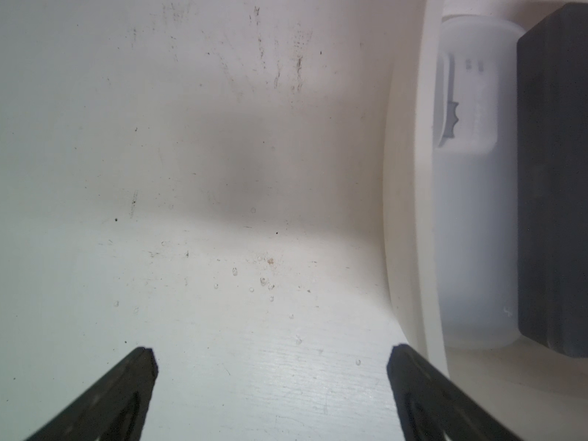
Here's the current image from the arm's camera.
the black case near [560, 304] along-axis offset from the fingertips: 4.5 centimetres.
sideways alignment to the black case: 16.8 centimetres right.
